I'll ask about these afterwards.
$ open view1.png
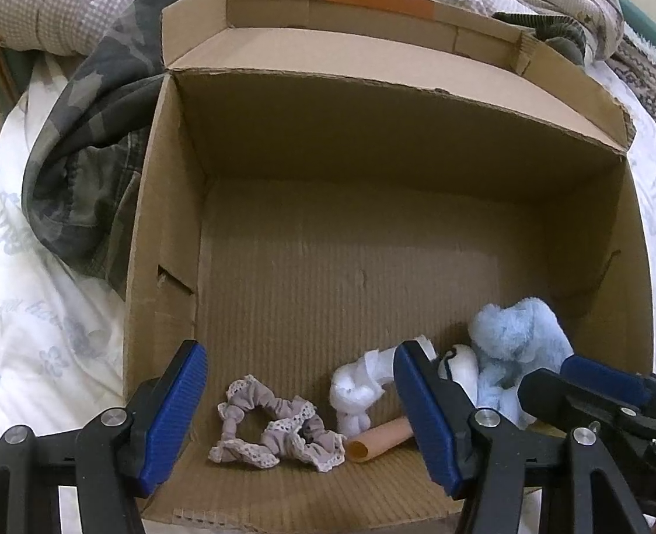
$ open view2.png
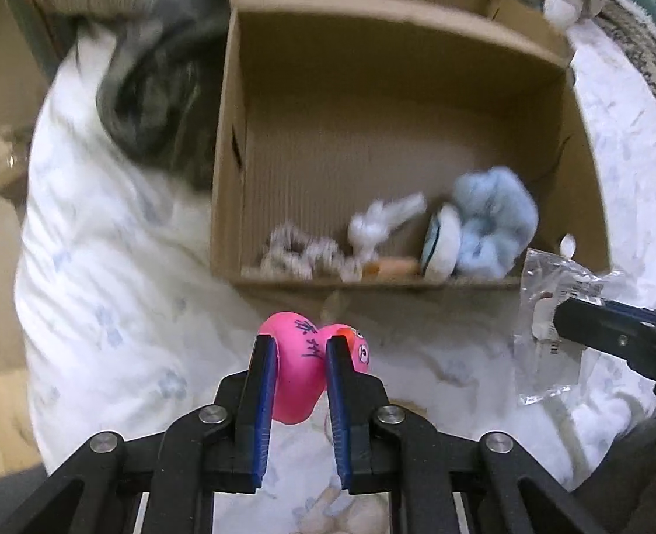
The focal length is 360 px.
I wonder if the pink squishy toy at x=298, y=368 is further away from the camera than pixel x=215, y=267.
no

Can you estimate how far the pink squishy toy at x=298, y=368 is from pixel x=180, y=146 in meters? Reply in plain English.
About 0.233 metres apart.

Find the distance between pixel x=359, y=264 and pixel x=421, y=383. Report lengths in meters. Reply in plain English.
About 0.103 metres apart.

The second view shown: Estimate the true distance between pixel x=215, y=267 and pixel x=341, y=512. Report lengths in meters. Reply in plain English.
Estimated: 0.188 metres.

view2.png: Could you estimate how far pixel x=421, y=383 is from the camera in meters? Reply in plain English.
0.256 metres from the camera.

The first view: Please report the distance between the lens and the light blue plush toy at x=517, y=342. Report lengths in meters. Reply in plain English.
It's 0.188 metres away.

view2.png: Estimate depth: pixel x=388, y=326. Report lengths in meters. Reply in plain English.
I'd estimate 0.264 metres.

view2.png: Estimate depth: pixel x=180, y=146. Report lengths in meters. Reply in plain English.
The depth is 0.274 metres.

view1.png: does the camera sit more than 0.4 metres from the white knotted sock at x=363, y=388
no

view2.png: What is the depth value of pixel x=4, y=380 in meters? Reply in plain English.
Around 0.451 metres.

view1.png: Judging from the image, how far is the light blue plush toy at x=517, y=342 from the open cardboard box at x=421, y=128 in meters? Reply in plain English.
Estimated: 0.132 metres.

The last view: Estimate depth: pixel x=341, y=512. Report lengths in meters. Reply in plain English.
0.210 metres.

